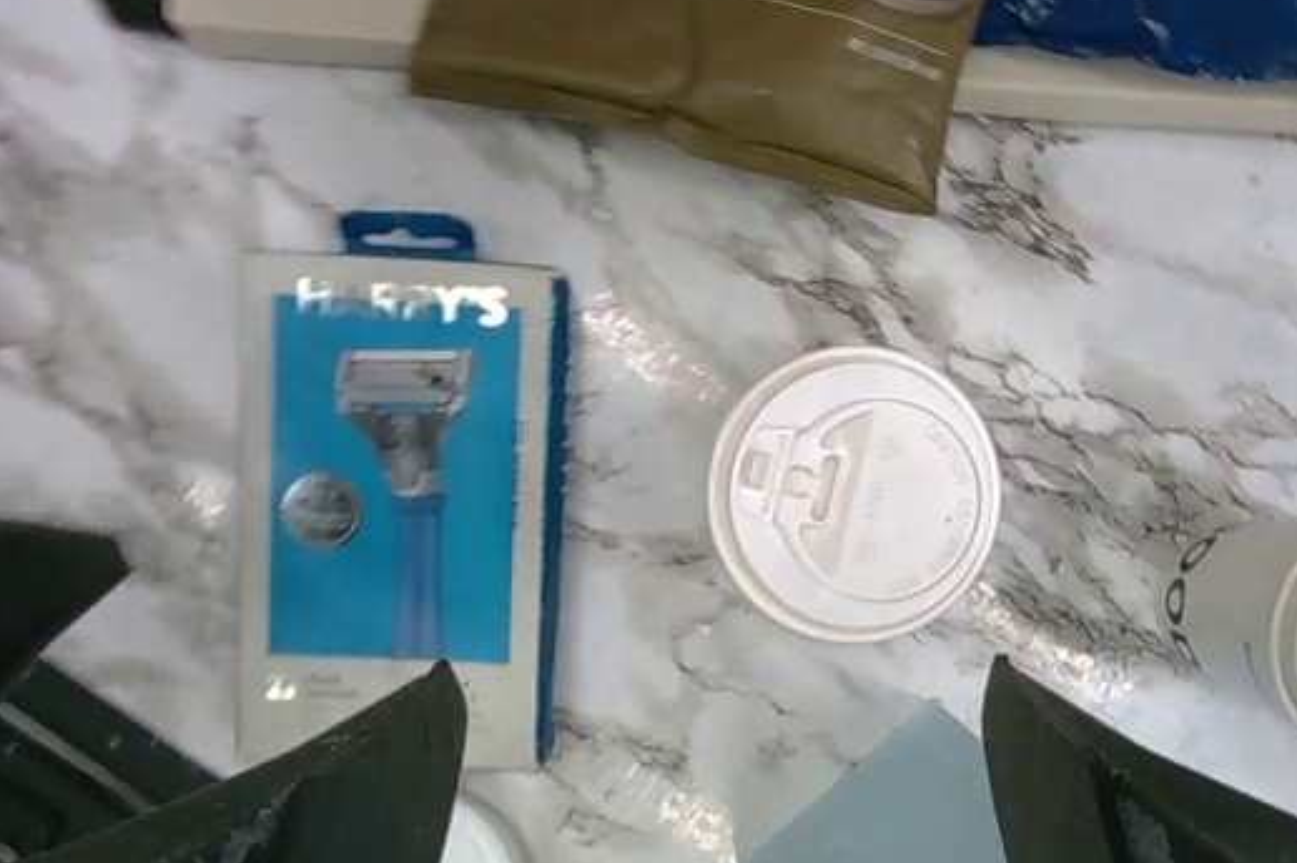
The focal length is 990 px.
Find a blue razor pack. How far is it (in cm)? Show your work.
Location: (405, 375)
Endpoints: (241, 486), (560, 494)
Size in the image = sqrt((560 - 241)**2 + (494 - 486)**2) = 319 px
Actual size ~ 11.6 cm
Depth = focal length * actual size / size in the image = 990 * 11.6 / 319 = 36.0 cm
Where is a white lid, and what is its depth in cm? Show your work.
Location: (856, 485)
Endpoints: (854, 347), (854, 640)
Size in the image = 640 - 347 = 293 px
Actual size ~ 8.7 cm
Depth = focal length * actual size / size in the image = 990 * 8.7 / 293 = 29.4 cm
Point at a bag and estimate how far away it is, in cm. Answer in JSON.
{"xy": [806, 71], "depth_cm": 33.5}
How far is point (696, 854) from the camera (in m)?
0.413
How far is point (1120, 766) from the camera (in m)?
0.102
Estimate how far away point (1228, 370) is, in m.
0.413
